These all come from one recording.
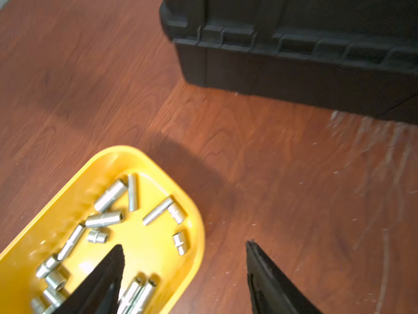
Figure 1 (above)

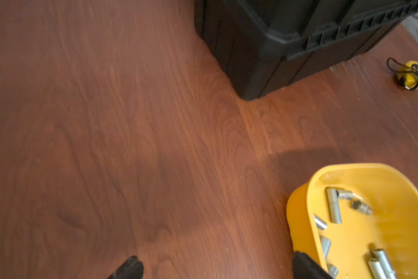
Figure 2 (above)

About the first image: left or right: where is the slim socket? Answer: left
